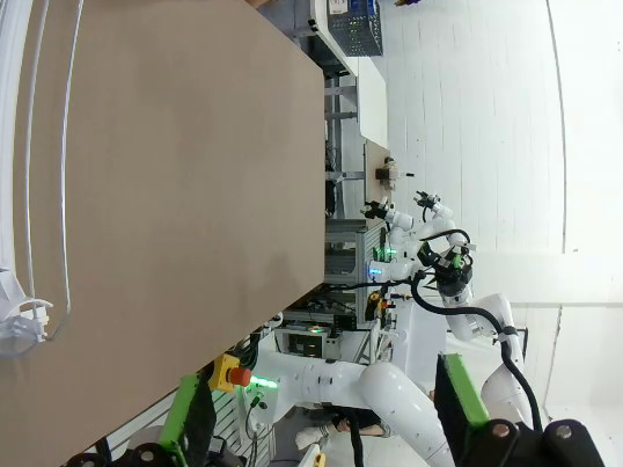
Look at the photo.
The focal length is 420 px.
### Is it the case that the spot at (411, 352) is closer to the camera than the spot at (565, 199)? Return JSON.
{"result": true}

### Camera-to-spot at (382, 304) range (m)? Return JSON.
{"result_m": 2.97}

### How far does the camera sit from the spot at (481, 174) (m)? Return JSON.
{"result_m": 4.00}

### Need depth of the spot at (109, 109) from the camera. Use m. Return JSON.
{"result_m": 0.39}

### Given the spot at (215, 74) and the spot at (452, 133), return the one closer to the camera. Return JSON.
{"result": "spot at (215, 74)"}

